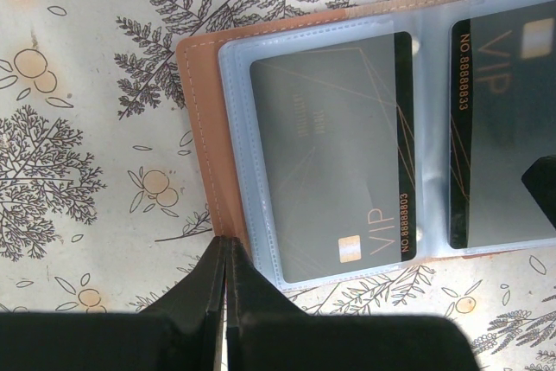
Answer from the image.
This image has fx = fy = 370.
### hmm, the thin credit card at 334,106... left of my hand or right? Tell me briefly.
Confirmed: right.

### Determine the axial distance between the fingertips and the thin credit card at 334,106. Tell me briefly.
2.3 cm along the approach axis.

